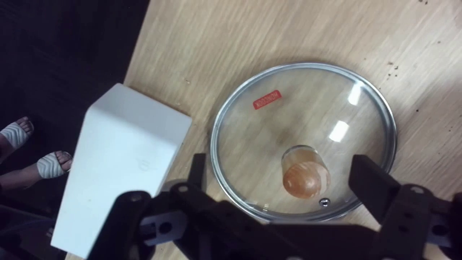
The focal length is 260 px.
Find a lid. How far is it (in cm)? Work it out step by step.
Pixel: (305, 116)
Edge pixels: (211, 141), (396, 141)
Size in pixels = 396 − 211 = 185 px
Actual size ≈ 16.8 cm
Depth = focal length × actual size ÷ size in pixels = 260 × 16.8 ÷ 185 = 23.6 cm
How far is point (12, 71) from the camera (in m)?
1.06
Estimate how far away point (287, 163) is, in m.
0.22
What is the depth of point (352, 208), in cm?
26.6
